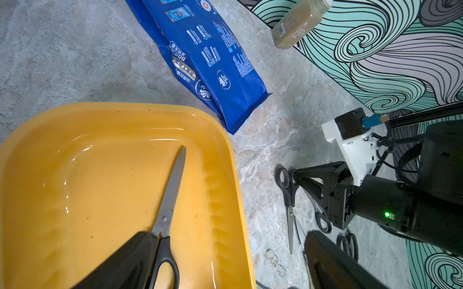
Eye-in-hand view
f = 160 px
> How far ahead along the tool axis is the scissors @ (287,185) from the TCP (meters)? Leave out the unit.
0.177
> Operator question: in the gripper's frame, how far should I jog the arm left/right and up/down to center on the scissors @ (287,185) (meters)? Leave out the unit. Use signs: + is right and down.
0.109, 0.106
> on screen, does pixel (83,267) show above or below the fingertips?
below
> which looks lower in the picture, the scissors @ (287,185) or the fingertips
the fingertips
